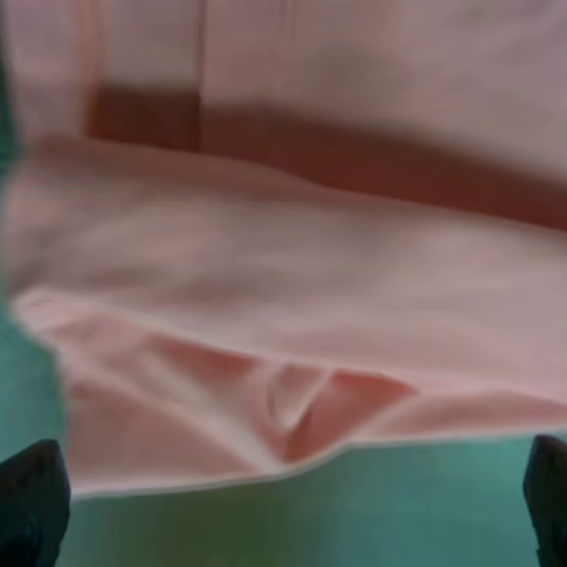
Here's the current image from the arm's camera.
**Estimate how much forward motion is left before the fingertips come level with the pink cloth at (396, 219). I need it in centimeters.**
3.2 cm in the pointing direction.

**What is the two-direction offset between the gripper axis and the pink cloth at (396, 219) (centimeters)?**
It's 2.1 cm to the right and 3.7 cm up in the gripper's frame.

